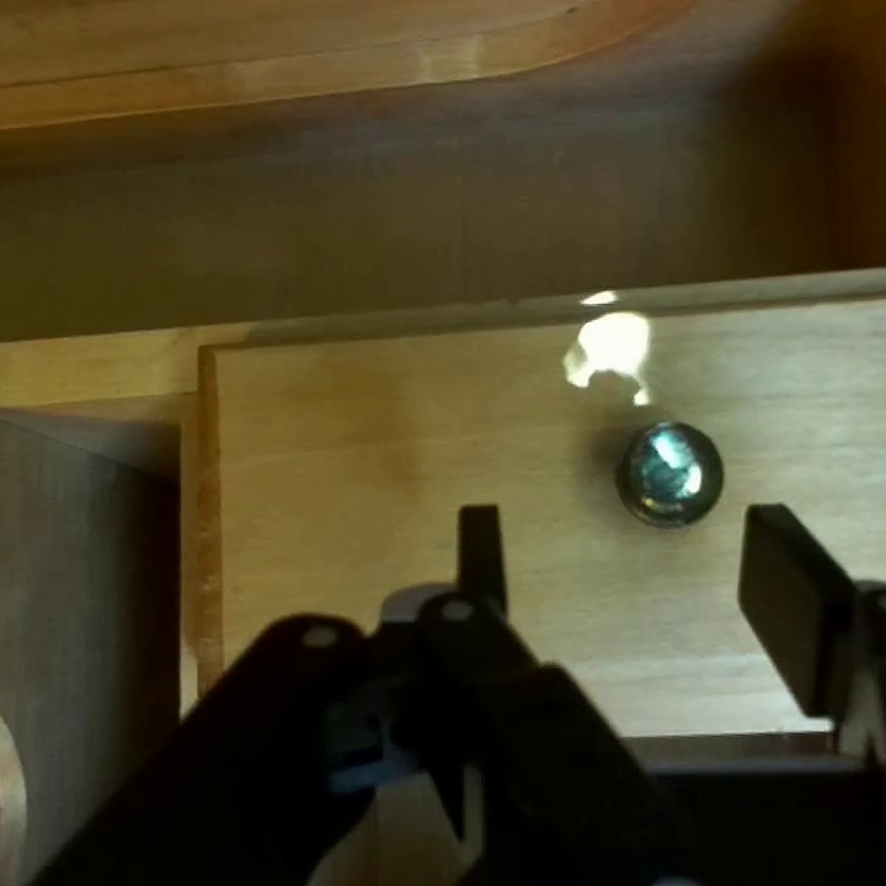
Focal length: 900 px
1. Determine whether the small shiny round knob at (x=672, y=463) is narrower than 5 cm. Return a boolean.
True
